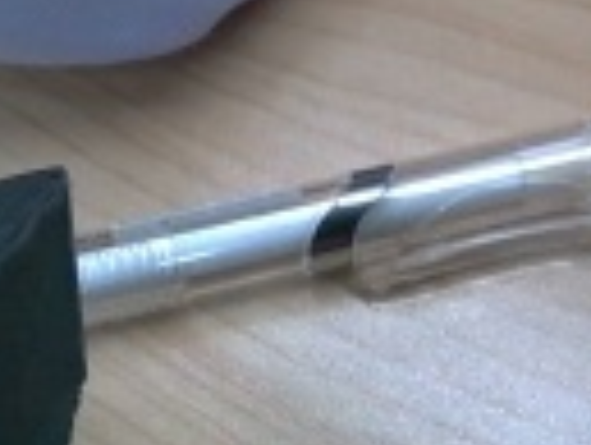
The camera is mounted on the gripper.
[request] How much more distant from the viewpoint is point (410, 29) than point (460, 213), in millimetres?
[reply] 22 mm.
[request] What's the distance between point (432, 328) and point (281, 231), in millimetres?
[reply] 23 mm.
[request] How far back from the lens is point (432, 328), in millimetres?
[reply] 126 mm.
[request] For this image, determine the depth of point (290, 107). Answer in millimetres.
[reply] 143 mm.
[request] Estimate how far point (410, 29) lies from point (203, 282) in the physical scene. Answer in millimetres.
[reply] 50 mm.
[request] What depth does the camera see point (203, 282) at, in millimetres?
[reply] 127 mm.
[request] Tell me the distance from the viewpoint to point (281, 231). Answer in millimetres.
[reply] 125 mm.
